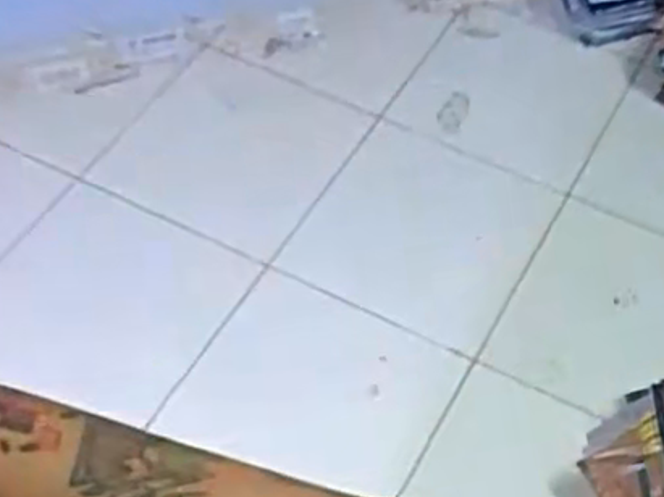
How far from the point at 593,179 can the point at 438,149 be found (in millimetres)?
309

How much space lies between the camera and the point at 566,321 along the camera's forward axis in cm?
167.1

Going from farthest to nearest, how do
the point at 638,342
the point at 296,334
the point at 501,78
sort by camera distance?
the point at 501,78, the point at 296,334, the point at 638,342

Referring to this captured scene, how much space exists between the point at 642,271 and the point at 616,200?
0.562 ft

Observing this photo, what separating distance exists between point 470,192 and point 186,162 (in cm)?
53.6

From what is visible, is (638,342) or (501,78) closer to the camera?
(638,342)

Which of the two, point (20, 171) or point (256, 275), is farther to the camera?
point (20, 171)

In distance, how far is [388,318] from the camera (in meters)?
1.756

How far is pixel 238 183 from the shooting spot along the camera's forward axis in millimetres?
1930

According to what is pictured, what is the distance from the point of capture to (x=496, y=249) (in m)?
1.778

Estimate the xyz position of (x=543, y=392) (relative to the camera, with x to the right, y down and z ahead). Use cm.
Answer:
(34.3, 23.6, 160.9)

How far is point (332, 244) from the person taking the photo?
184.6 centimetres

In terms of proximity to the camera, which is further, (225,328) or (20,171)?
(20,171)

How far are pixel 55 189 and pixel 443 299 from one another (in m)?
0.757

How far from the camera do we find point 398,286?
5.876 ft

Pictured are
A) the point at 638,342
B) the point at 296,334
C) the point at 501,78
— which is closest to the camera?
the point at 638,342

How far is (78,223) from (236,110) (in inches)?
14.43

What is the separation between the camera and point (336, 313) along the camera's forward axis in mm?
1774

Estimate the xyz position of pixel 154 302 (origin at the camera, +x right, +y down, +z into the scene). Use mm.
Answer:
(-313, 97, 1878)

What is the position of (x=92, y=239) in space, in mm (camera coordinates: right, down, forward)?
(-430, -16, 1930)

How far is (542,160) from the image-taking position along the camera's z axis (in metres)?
1.894

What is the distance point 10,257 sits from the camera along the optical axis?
6.461 ft

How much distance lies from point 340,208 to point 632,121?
22.97 inches
